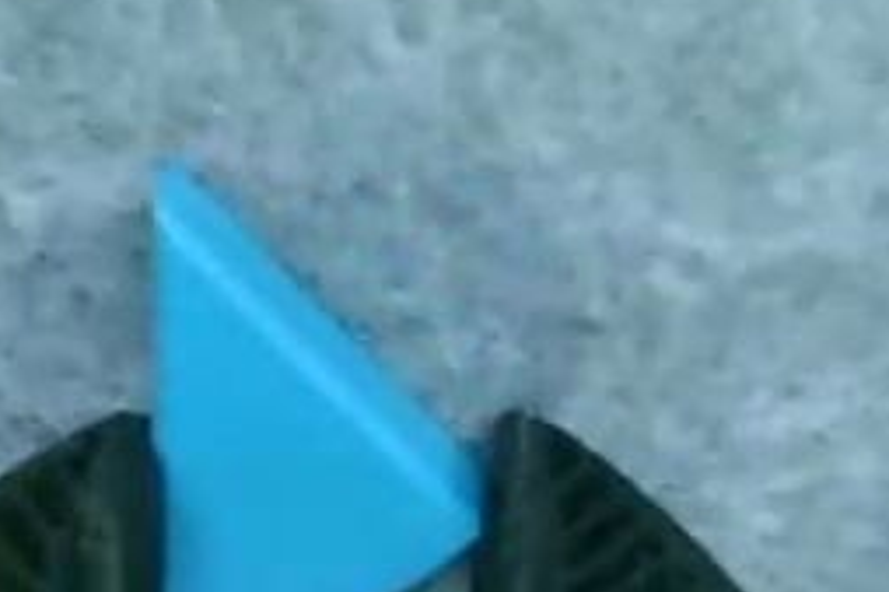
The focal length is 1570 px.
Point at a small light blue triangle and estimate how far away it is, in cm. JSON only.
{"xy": [271, 369], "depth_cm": 10.5}
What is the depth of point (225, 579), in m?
0.112
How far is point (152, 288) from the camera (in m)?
0.114
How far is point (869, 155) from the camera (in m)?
0.108
